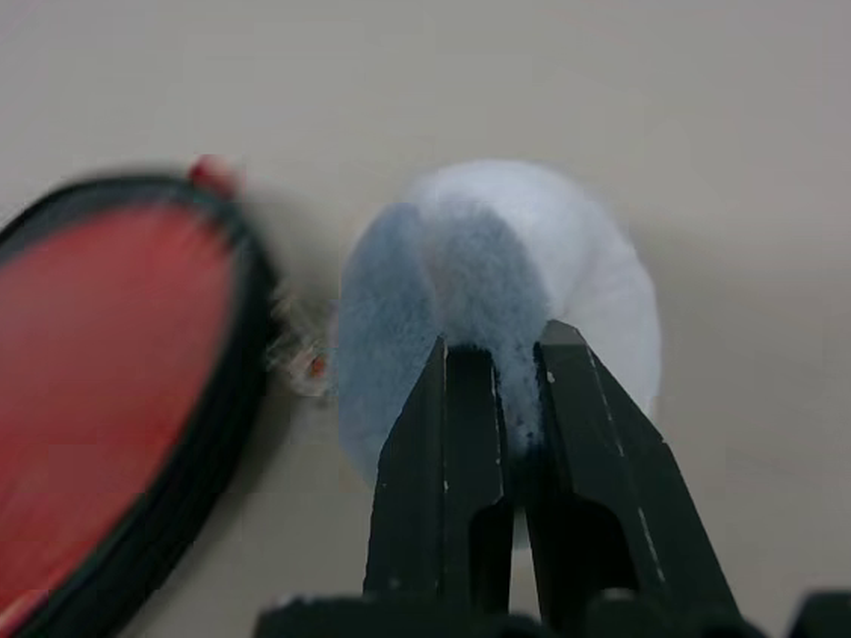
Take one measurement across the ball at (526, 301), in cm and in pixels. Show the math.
Physical span: about 6.6 cm
Edge pixels: (338, 338), (649, 278)
Span in pixels = sqrt((649 - 338)^2 + (338 - 278)^2) = 317 px
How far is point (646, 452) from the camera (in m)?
0.065
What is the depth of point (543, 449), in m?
0.070
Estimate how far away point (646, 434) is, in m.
0.067
